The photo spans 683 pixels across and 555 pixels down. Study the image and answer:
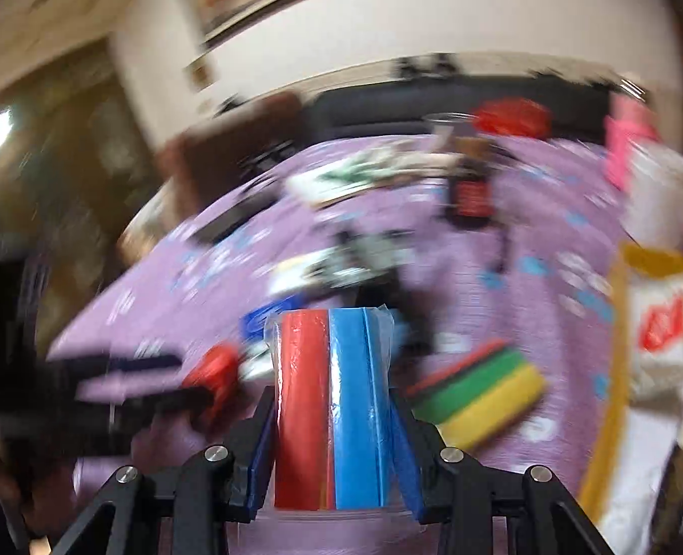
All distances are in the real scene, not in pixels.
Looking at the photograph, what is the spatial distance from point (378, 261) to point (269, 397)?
0.128m

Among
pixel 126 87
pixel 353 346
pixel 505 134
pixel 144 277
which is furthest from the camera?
pixel 126 87

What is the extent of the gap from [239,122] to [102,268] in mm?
2306

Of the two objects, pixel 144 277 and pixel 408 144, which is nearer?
pixel 144 277

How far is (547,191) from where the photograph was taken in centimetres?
33.5

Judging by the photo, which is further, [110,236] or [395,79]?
[110,236]

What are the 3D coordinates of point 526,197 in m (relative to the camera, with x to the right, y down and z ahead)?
(0.232, -0.107, 0.332)

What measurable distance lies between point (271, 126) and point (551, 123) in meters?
1.455

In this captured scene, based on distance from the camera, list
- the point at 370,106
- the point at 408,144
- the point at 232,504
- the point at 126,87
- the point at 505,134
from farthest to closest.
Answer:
the point at 126,87, the point at 370,106, the point at 505,134, the point at 408,144, the point at 232,504

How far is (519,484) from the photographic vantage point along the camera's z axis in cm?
6.0

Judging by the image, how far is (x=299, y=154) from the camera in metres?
0.735

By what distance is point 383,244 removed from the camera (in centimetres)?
22.1

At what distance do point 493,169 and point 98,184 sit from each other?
3365 millimetres

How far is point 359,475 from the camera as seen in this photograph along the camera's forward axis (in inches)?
3.22

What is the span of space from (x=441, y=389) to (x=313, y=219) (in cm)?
29.7

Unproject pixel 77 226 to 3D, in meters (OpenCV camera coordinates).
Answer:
(-2.574, -0.611, 2.197)

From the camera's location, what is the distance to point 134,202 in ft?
8.887

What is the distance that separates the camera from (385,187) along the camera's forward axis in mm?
430

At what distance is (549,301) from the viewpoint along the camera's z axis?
199 mm

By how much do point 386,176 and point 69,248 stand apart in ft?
10.557

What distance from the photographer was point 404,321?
21.0 cm

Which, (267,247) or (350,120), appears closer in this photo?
(267,247)

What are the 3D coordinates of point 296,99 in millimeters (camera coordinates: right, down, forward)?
(-265, -1132, 1711)
